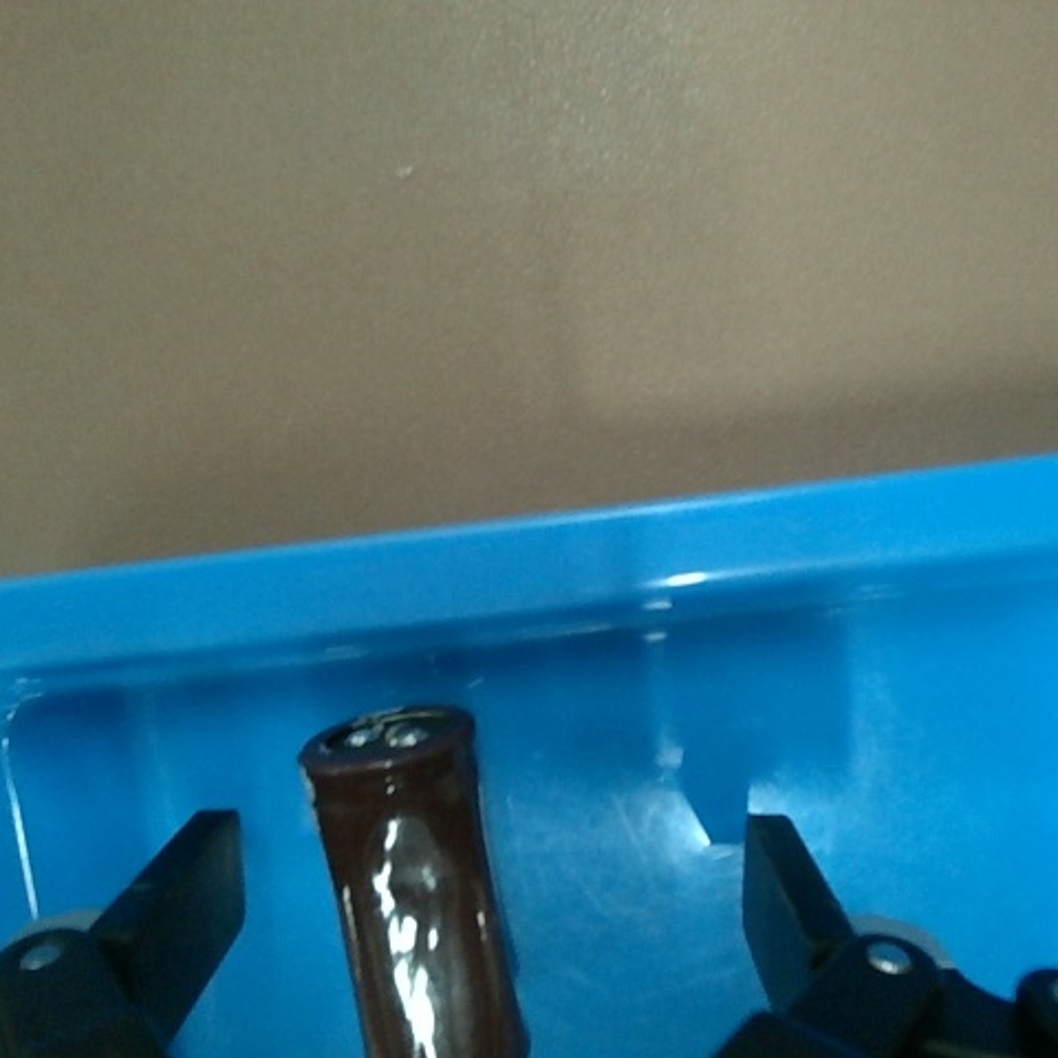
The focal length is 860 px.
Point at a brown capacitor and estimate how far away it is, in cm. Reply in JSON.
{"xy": [391, 776], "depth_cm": 13.3}
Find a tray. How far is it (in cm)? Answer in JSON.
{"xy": [973, 671], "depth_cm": 15.7}
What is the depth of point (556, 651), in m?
0.158
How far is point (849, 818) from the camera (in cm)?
16.0
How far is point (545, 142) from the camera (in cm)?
15.1
